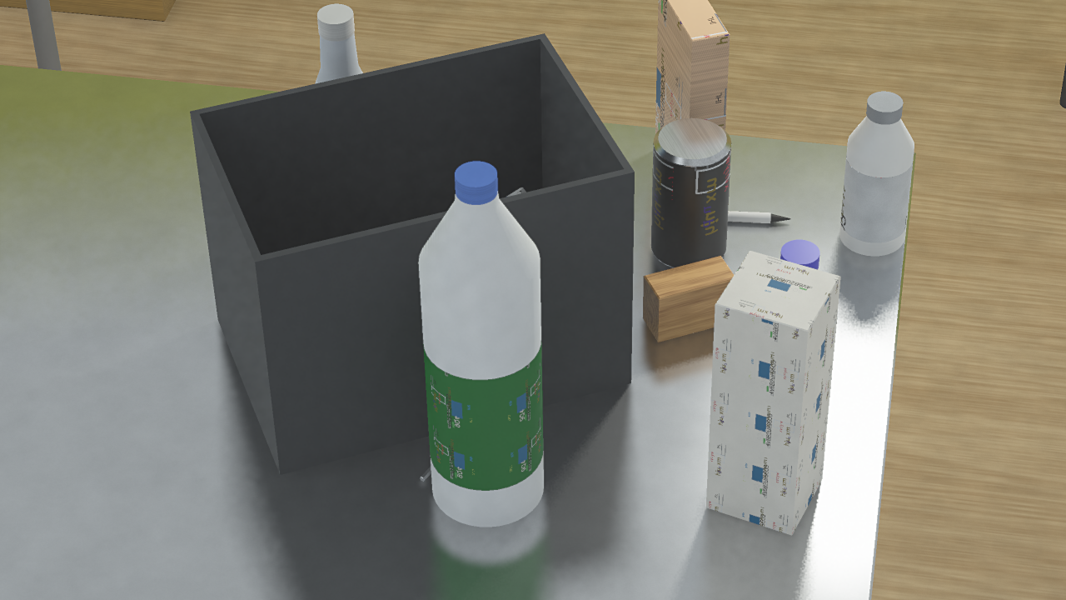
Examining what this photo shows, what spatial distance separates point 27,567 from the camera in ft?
6.007

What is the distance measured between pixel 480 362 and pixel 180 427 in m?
0.325

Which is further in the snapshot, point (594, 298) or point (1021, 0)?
point (1021, 0)

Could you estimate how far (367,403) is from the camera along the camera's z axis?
188.7 cm

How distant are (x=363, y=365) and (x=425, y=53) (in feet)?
5.281

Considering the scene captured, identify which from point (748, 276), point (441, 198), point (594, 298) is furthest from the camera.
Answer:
point (441, 198)

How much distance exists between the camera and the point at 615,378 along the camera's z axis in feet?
6.454

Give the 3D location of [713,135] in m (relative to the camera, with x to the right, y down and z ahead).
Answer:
(0.153, -0.139, 2.030)

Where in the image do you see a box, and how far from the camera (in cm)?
(770,390), 175.8 cm

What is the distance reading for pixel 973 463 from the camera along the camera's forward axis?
277.6 centimetres

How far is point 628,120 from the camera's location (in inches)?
129.55

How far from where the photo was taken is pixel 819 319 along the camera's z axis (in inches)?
67.97

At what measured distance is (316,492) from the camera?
1.887m

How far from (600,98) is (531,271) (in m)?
1.632

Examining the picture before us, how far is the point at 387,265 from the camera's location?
1.805 m

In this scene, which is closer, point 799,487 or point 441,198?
point 799,487

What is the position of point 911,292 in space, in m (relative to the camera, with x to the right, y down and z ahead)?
(0.475, -0.009, 3.007)

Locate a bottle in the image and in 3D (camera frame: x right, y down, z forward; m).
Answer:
[483,357], at (-0.036, 0.041, 1.740)

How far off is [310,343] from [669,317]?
0.332 meters
